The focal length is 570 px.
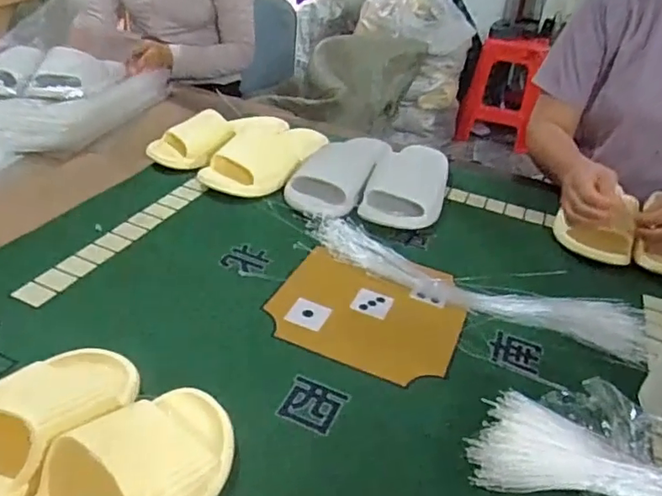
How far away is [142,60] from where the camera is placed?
1258 millimetres

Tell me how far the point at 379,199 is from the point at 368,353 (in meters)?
0.298

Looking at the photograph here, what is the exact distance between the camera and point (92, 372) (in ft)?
1.646

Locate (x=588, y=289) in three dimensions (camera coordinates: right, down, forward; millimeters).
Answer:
(341, 55, 747)

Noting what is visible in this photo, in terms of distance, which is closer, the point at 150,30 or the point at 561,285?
the point at 561,285

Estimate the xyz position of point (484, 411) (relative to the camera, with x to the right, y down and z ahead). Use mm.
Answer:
(146, 156, 537)

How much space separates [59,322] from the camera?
59.6 centimetres

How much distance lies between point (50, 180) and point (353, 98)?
2.806 feet

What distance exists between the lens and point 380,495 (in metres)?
0.488

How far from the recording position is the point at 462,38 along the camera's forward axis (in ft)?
8.522

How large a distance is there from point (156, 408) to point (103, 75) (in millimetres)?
859

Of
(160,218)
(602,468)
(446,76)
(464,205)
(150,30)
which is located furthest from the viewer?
(446,76)

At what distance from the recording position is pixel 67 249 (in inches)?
27.66

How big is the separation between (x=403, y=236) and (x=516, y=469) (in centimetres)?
40.3

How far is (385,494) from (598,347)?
0.310 meters

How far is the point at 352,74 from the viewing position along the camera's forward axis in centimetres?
143.8

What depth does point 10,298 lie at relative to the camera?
61.2 cm

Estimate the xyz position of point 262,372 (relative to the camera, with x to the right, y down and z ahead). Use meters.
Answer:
(-0.070, 0.126, 0.573)

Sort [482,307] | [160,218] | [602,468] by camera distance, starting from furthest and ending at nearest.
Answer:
[160,218]
[482,307]
[602,468]

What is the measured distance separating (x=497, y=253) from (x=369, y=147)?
266 mm

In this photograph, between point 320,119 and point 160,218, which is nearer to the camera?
point 160,218

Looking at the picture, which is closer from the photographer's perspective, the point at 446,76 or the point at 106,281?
the point at 106,281

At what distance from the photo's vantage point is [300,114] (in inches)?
48.90
